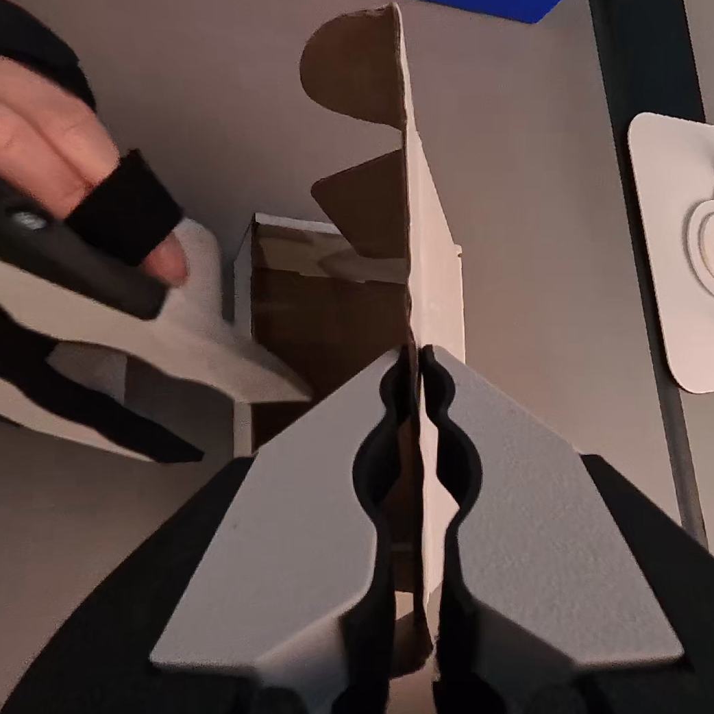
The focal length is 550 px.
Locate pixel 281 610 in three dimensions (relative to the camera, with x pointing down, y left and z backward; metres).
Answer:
(0.032, 0.009, -0.070)

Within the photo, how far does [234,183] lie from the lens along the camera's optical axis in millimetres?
306

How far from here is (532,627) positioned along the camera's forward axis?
0.207 ft

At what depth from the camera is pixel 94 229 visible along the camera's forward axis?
0.585 feet

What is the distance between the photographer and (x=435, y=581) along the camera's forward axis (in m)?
0.144

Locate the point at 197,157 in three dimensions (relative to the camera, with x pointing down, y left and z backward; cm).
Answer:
(-10.0, 7.8, -30.3)

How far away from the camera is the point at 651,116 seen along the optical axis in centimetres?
43.1

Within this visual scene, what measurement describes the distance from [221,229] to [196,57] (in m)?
0.093

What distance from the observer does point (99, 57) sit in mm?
297

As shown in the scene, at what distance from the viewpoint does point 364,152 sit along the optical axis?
1.104 ft

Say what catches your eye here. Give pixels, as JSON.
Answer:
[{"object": "upright lid", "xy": [394, 168]}]

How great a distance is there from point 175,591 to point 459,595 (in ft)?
0.123

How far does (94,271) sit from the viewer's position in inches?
6.25
